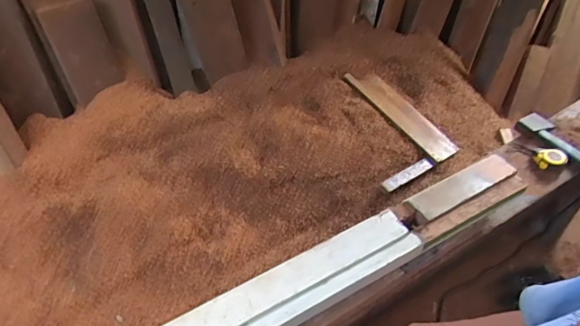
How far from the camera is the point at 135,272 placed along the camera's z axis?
97.0cm

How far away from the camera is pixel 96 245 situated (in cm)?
98.4

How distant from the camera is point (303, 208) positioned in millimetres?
1058

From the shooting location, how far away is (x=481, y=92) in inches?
64.97

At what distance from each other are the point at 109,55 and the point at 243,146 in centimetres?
43.1

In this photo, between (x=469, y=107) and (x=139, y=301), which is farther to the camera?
(x=469, y=107)

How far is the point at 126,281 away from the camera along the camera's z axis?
3.159ft

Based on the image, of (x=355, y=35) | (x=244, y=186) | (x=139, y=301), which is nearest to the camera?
(x=139, y=301)

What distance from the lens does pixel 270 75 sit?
4.111 feet

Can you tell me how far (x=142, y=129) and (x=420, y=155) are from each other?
774 millimetres

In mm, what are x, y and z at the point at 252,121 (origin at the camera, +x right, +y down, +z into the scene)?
(-107, -118, 1172)

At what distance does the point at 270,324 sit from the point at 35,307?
57.3 centimetres

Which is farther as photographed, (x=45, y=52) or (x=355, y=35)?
(x=355, y=35)

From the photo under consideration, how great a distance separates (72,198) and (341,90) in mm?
822

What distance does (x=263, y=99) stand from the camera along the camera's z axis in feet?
4.047

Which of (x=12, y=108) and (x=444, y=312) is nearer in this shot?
(x=12, y=108)

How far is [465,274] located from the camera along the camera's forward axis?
58.13 inches

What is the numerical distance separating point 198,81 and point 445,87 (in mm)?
861

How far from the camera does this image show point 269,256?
3.285ft

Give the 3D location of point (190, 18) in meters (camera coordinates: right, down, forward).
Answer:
(-0.277, -0.402, 1.147)

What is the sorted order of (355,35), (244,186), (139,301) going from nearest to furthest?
(139,301) → (244,186) → (355,35)

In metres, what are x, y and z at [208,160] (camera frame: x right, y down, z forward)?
(-0.209, -0.006, 1.064)

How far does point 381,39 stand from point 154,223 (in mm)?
943
